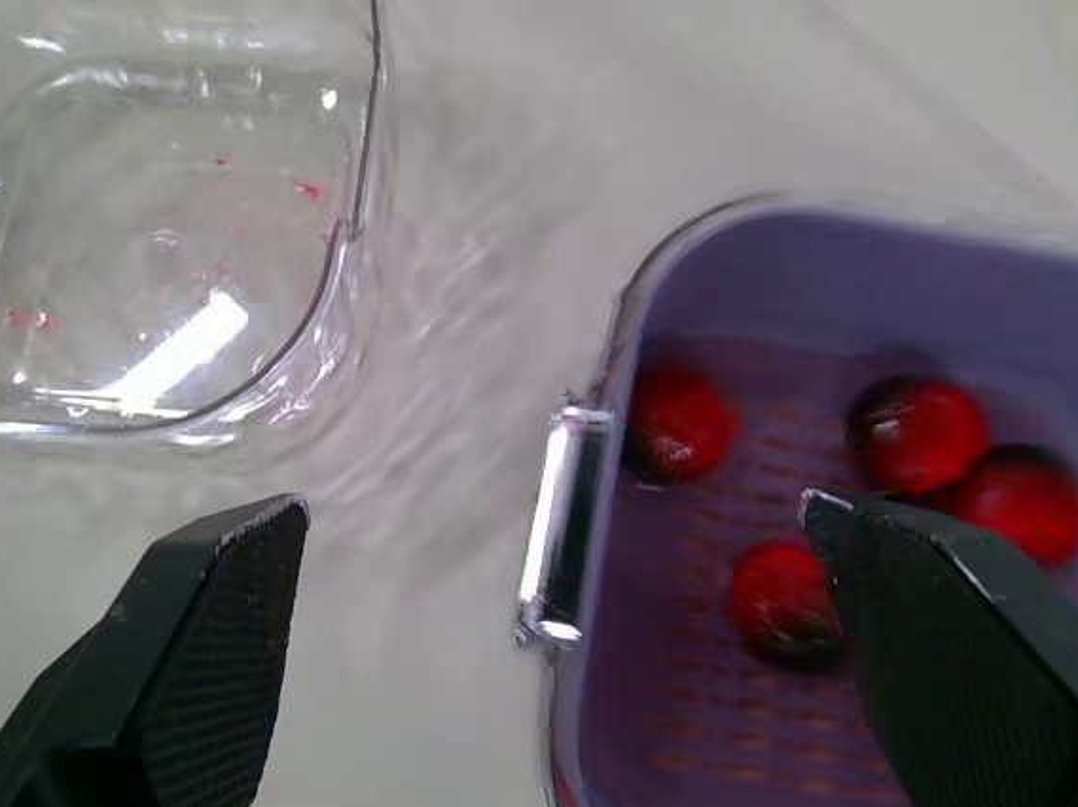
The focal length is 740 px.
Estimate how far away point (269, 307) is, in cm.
22.1
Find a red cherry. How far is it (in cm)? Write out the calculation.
Position in the image: (917, 430)
Edges: (917, 379), (917, 491)
Size in the image = 491 - 379 = 112 px
Real size ≈ 2.9 cm
Distance = focal length · real size / size in the image = 740 · 2.9 / 112 = 19.2 cm
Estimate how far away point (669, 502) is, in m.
0.198
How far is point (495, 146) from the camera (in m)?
0.234
